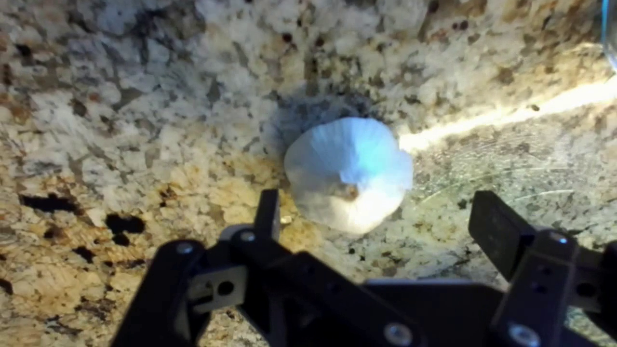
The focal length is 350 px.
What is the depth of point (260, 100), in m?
0.173
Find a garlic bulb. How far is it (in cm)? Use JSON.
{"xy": [348, 165], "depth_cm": 15.1}
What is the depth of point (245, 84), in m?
0.168
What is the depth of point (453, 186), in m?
0.209
